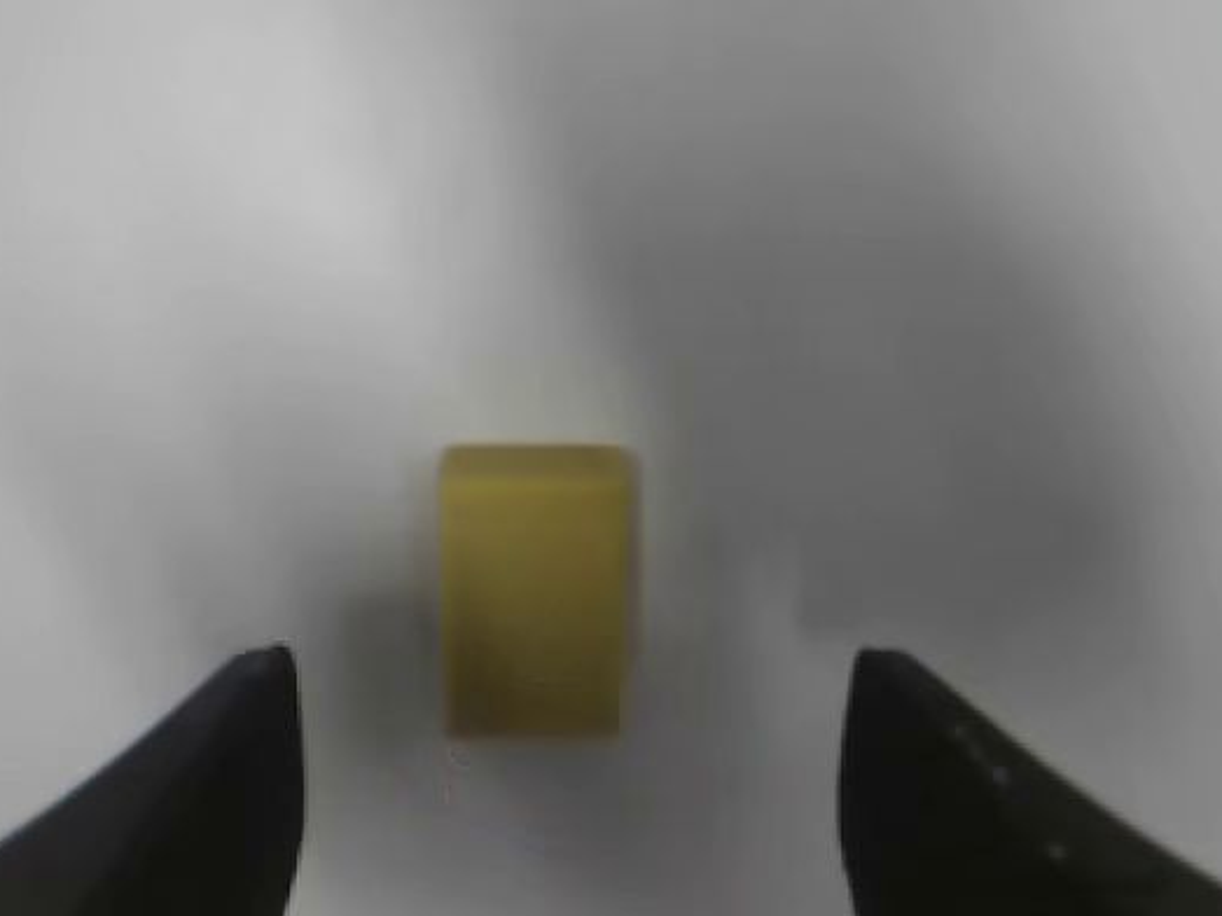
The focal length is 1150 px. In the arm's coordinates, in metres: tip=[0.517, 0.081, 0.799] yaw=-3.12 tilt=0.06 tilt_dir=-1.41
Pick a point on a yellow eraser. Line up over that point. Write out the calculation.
Yellow eraser: pixel (538, 585)
Spot straight below the gripper: (568, 695)
Error right in the image ≈ -0.004 m
Error up in the image ≈ 0.014 m
Image right, in the arm's axes = (cos(yaw), sin(yaw)) = (cos(-3.12), sin(-3.12)) = (-1.000, -0.022)
Image up, in the arm's axes = (-sin(yaw), cos(yaw)) = (0.022, -1.000)
Move = error right · image right + error up · image up = -0.004 · (-1.000, -0.022) + 0.014 · (0.022, -1.000) = (0.004, -0.014) m
New position = tip + move = (0.517, 0.081) + (0.004, -0.014) = (0.521, 0.067) m
Distance to move = √(0.004² + (-0.014)²) = 0.015 m
Lined up before the move (within 0.02 m)? 0.015 < 0.02, so yes
